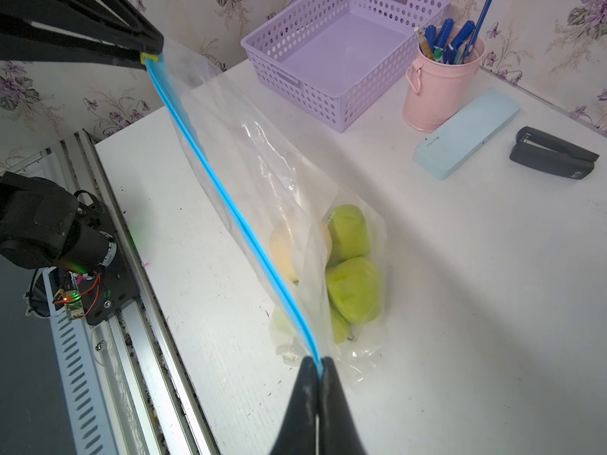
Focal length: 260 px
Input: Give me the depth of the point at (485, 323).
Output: approx. 30.6 cm
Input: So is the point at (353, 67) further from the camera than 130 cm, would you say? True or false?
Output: false
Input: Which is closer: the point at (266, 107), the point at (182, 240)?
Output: the point at (182, 240)
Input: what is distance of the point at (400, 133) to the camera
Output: approx. 45.4 cm
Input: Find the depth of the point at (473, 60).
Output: approx. 37.8 cm
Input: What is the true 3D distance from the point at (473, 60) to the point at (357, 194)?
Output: approx. 25.6 cm
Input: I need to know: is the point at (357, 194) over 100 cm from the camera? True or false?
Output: false
